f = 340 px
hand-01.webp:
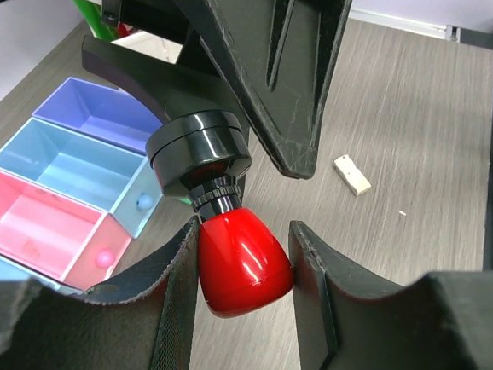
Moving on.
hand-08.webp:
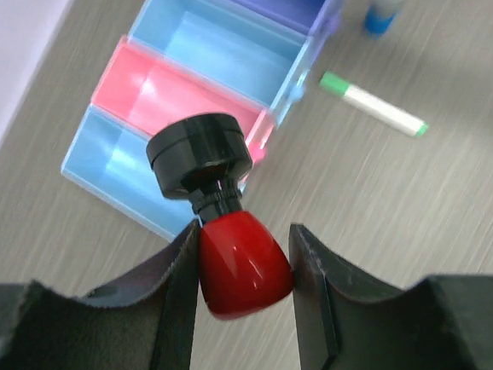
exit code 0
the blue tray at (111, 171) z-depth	40.8 centimetres
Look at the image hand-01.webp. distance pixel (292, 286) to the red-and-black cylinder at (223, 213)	4.0 centimetres
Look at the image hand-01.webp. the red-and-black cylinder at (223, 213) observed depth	12.8 centimetres
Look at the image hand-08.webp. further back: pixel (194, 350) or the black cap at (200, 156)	Pixel (194, 350)
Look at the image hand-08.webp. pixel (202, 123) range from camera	12.6 centimetres
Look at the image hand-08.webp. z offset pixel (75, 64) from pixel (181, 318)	33.1 centimetres
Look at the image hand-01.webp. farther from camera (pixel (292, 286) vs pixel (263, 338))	Pixel (263, 338)
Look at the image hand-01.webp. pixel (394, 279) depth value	36.6 centimetres
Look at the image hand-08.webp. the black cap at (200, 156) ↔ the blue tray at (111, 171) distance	32.0 centimetres
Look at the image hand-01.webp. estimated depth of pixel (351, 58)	54.4 centimetres
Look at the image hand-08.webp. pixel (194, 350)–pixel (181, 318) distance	33.2 centimetres
